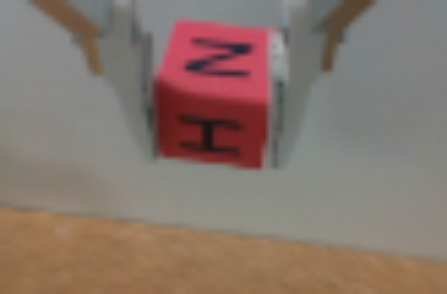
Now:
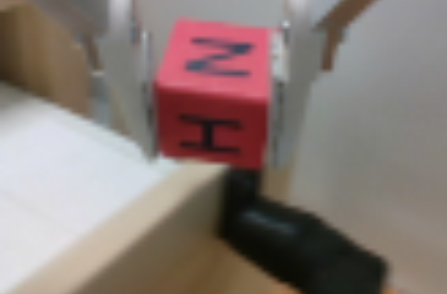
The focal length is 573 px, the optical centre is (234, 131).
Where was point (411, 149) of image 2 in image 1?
[6, 88]
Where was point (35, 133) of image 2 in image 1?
out of view
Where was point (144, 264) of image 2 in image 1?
out of view
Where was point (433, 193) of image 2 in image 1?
[40, 120]
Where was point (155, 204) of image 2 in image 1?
out of view
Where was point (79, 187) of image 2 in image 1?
out of view
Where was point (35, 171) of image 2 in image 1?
out of view
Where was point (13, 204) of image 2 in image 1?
out of view
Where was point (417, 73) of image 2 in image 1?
out of view
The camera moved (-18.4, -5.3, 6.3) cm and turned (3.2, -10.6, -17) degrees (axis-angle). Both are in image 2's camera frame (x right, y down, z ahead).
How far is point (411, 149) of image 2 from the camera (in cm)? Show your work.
Same point in image 1: (6, 88)
Lens distortion: small
Without the rotation = (6, 88) rotated by (-3.2, 10.6, 17) degrees = (137, 75)
Disparity in x = 137 - 411 = -274 px
Pixels from centre = 137 - 234 = -97 px
Depth = (focal length * move right - pixels from centre * move ahead) / disparity = (573 * (-18.4) - (-97) * 6.3) / (-274) = (-10543.2 - (-611.1)) / (-274) = -9932.1 / (-274) = 36.2 cm
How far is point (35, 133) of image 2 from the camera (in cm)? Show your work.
Same point in image 1: out of view, so can't triangulate
Depth by eye: about 36.0 cm
